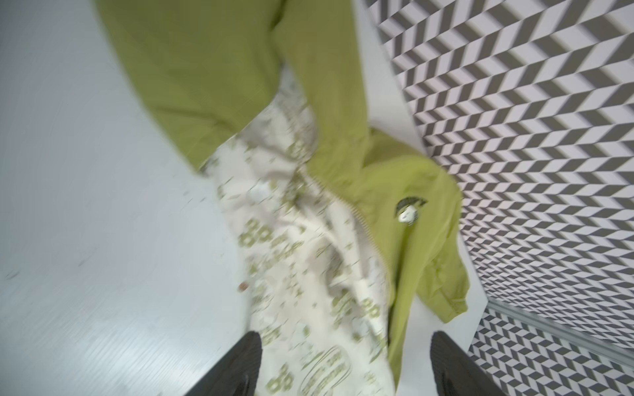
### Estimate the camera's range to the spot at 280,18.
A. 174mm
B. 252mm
B. 252mm

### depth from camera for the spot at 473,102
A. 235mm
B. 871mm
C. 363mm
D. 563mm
C. 363mm

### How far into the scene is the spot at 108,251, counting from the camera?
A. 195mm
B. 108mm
A. 195mm

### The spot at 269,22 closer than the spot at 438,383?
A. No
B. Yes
A. No

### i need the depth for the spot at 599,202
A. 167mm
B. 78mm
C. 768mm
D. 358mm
D. 358mm

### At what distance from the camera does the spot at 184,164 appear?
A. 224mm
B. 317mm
A. 224mm

